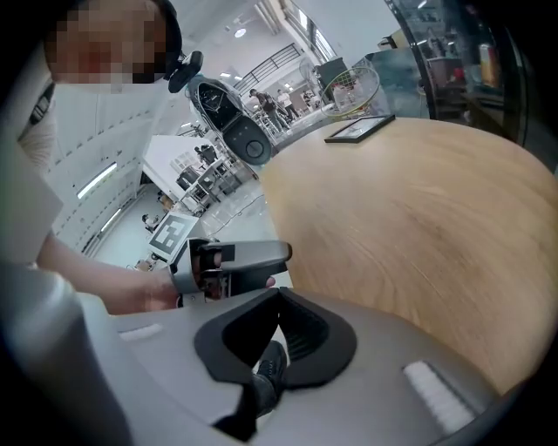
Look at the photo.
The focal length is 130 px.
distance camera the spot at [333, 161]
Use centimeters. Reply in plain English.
It's 29 cm away.
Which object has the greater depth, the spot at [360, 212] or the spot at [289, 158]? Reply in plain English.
It would be the spot at [289, 158].
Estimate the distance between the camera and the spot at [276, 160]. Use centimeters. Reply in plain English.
62 cm or so.
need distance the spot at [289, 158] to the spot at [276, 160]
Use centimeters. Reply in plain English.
Around 12 cm, point to point.
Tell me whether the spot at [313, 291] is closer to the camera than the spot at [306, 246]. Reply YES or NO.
YES
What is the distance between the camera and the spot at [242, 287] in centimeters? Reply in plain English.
Roughly 16 cm.
